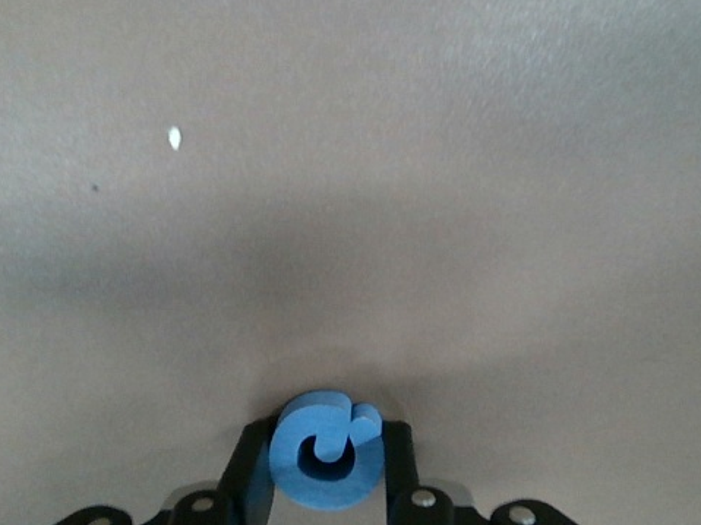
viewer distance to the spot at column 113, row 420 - 16.6 cm
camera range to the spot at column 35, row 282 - 15.8 cm
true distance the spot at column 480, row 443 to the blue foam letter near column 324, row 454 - 4.5 cm
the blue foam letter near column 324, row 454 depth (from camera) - 15.3 cm
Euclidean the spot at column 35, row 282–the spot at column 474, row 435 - 13.0 cm
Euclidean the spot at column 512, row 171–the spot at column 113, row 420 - 13.2 cm
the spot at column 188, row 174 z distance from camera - 14.9 cm
